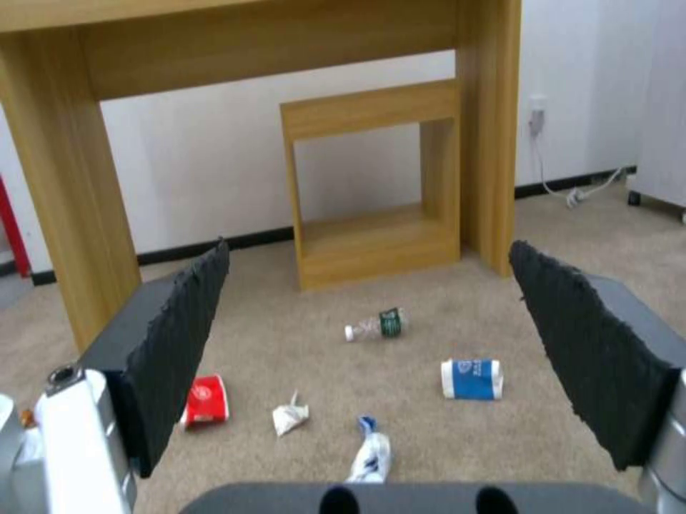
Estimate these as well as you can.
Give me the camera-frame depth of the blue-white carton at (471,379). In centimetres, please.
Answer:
about 70 cm
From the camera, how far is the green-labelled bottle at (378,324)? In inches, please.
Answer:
about 36 in
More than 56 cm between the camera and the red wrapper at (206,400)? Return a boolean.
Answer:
true
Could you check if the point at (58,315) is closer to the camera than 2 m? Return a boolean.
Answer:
true
